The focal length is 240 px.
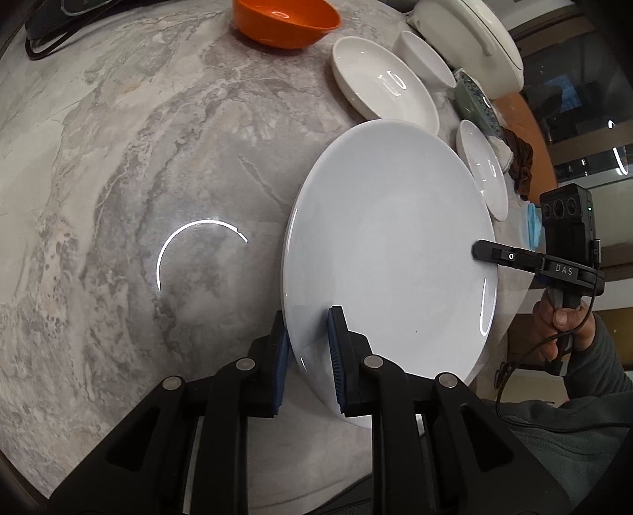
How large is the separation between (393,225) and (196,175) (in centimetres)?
13.8

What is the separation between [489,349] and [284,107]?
41.1cm

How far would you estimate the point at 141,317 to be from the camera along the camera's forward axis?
0.12 metres

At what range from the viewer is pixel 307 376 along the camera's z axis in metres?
0.11

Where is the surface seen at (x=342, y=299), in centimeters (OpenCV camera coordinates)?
(1.8, 2.5, 13.9)

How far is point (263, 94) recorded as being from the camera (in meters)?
0.17

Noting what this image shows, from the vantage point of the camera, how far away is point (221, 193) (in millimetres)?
146

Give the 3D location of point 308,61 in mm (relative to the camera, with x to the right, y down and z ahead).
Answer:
(-2, -198, 193)

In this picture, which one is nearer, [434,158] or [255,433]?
[255,433]

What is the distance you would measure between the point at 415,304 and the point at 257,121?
18.4 centimetres

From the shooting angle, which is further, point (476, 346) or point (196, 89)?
point (476, 346)

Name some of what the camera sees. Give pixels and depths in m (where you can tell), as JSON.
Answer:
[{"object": "large white plate", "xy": [391, 253], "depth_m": 0.165}, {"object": "white lidded pot", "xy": [470, 35]}, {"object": "white shallow bowl", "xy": [379, 89], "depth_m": 0.232}, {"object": "smaller white plate", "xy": [483, 170], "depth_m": 0.334}, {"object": "orange bowl", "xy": [285, 19]}, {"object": "white cup", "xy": [427, 60]}]

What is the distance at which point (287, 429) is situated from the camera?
0.483 ft

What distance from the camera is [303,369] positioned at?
0.11m

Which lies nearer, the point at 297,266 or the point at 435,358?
the point at 297,266

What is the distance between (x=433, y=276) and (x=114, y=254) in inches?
9.04

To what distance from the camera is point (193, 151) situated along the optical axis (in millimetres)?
139

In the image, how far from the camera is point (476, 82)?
1.153 ft
